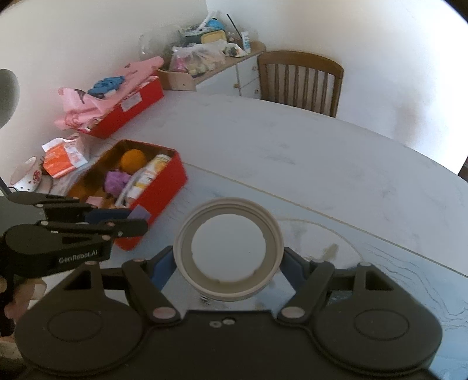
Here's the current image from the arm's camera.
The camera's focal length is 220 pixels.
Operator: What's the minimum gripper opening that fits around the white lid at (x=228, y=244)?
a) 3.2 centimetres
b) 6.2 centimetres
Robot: b)
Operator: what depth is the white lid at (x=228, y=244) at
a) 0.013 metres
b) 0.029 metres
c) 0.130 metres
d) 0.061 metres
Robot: c)
